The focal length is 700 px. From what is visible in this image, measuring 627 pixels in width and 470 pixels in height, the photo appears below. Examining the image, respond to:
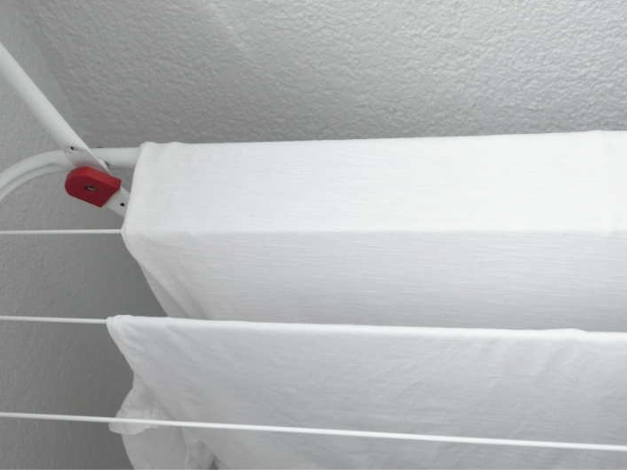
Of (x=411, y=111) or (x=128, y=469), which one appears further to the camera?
(x=128, y=469)

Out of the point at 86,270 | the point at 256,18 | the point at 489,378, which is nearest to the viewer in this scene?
the point at 489,378

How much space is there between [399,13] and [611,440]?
0.52 m

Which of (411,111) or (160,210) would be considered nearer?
(160,210)

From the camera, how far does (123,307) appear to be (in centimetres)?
123

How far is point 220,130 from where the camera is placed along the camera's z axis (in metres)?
1.04

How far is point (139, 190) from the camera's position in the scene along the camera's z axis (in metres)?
0.72

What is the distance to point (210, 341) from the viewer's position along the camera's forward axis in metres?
0.66

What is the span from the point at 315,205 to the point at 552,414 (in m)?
0.30

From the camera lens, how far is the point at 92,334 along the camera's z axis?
114 centimetres

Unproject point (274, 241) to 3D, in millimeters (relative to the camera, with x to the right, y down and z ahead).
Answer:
(-38, 6, 680)

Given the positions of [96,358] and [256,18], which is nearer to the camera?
[256,18]

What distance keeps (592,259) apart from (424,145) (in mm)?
188

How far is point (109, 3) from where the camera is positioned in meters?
0.89

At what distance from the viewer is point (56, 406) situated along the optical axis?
1.04 meters

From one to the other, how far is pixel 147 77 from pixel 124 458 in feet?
2.15

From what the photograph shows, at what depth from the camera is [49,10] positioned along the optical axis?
925 mm

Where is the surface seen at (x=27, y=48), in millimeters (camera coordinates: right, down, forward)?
(-393, -257, 958)

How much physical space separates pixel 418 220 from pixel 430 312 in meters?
0.11

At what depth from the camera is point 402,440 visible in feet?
2.46

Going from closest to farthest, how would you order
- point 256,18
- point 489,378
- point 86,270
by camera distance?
point 489,378, point 256,18, point 86,270

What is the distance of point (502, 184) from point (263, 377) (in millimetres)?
297

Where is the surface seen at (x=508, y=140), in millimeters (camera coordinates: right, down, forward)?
(188, -91, 682)
